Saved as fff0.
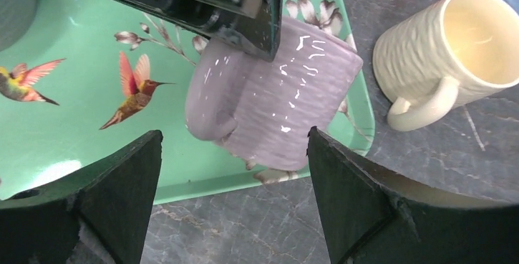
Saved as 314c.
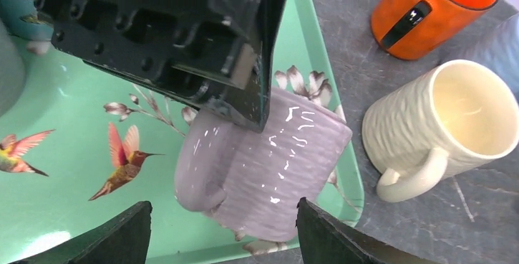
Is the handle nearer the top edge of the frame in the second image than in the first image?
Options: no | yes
no
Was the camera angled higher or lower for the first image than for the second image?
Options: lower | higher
lower
